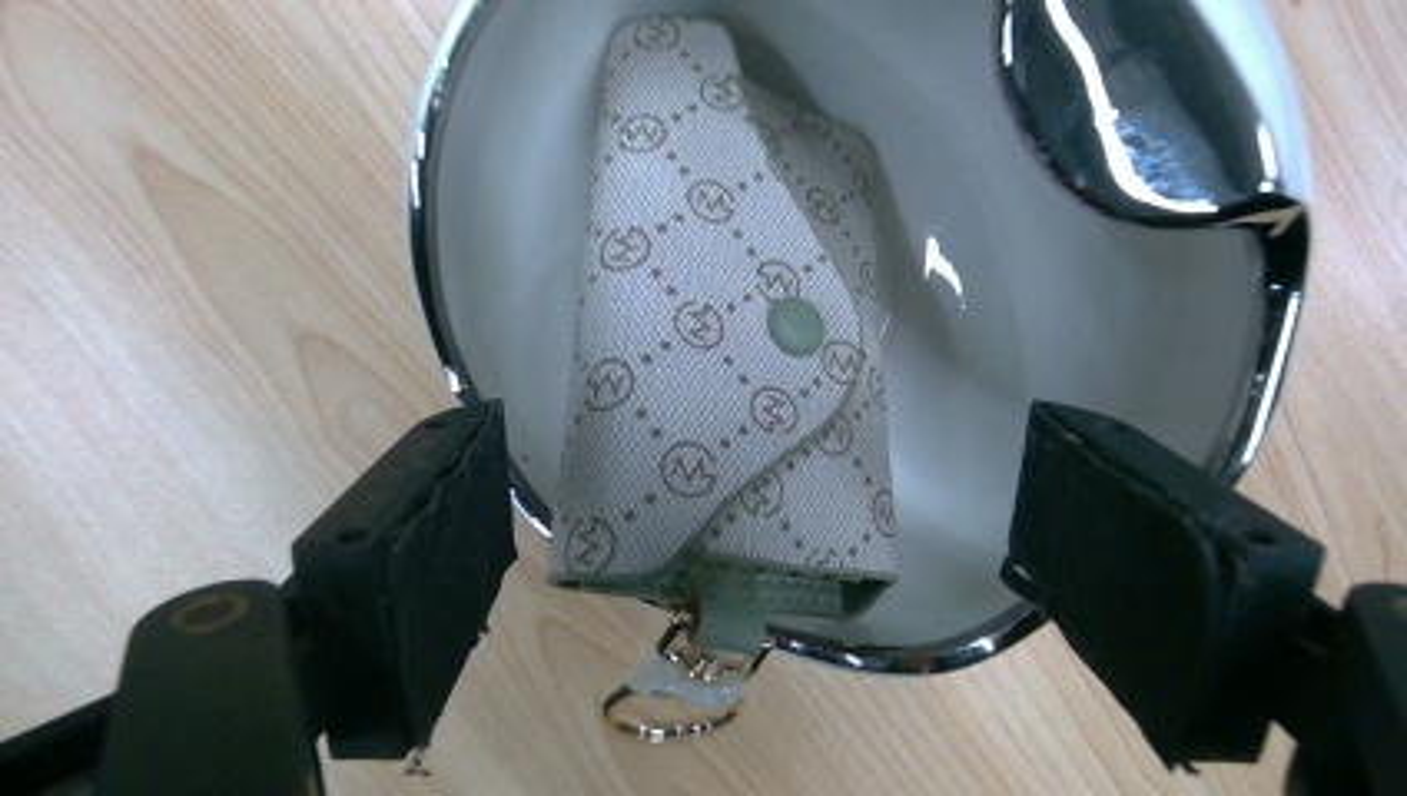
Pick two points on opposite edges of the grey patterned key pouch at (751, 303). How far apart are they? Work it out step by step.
Actual size ≈ 11.0 cm
Opposite edges: (712, 651), (774, 98)
Size in pixels = √((774 - 712)² + (651 - 98)²) = 556 px
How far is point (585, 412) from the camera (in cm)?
11.1
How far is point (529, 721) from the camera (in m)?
0.201
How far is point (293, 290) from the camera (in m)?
0.181
